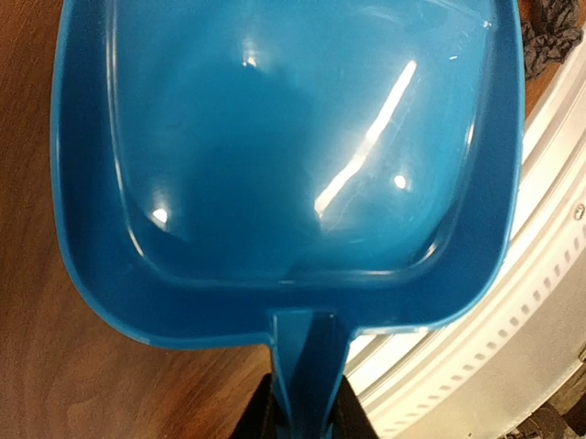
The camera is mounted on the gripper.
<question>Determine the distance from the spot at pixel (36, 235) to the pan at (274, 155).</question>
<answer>Approx. 84mm.</answer>
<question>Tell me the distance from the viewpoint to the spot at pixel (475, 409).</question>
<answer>Approx. 231mm.</answer>
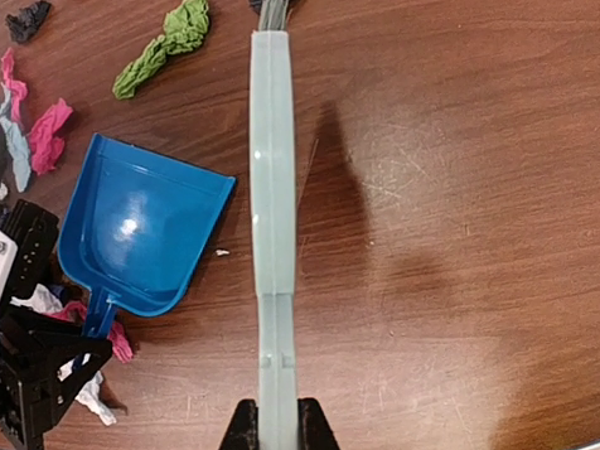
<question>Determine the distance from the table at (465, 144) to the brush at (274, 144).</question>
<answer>Approx. 196mm.</answer>
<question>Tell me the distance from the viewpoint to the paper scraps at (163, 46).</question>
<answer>Approx. 289mm.</answer>
